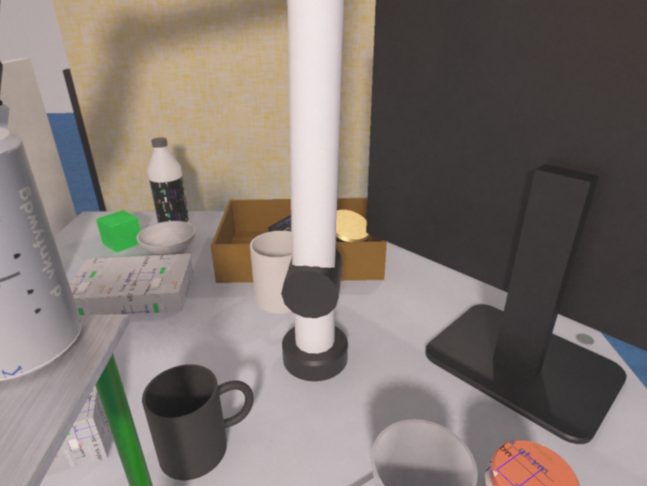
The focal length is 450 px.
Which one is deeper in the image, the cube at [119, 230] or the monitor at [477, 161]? the cube
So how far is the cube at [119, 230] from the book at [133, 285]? Around 20.2cm.
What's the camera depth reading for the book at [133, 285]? About 73.4cm from the camera.
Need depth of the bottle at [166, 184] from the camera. 92.1cm, roughly.
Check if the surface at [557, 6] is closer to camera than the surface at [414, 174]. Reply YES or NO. YES
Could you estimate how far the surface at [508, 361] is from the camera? Around 59.5cm.
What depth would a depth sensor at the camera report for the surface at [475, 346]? I'd estimate 63.6cm.
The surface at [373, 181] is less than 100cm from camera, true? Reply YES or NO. YES
